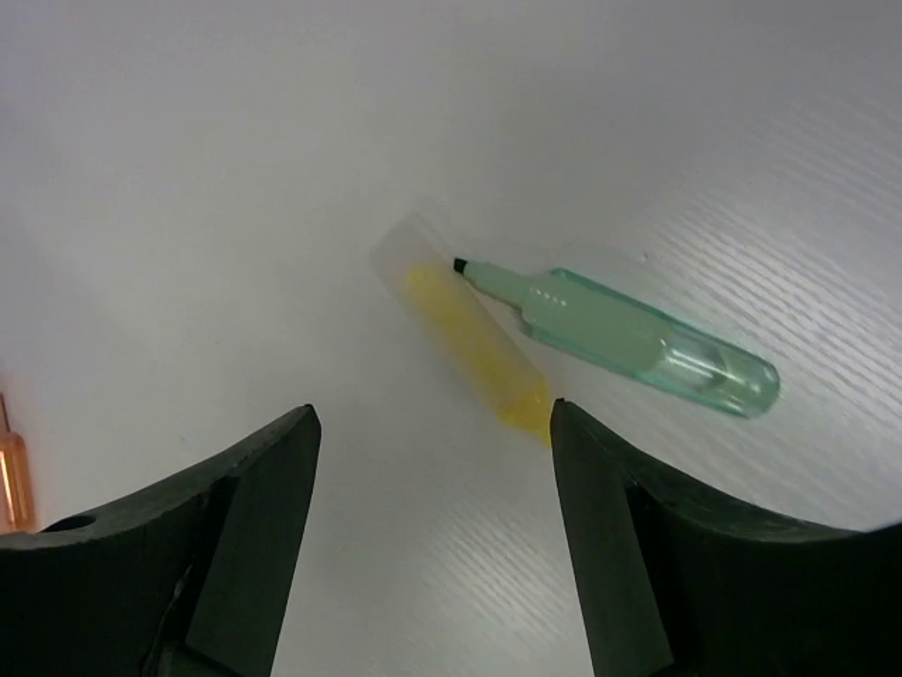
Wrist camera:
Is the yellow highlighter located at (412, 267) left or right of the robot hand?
left

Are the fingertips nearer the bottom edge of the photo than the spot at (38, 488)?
No.

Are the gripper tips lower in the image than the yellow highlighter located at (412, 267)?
Yes.

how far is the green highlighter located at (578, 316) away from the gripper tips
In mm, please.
It's 69 mm.

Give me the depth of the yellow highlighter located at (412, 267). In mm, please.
216 mm, roughly.

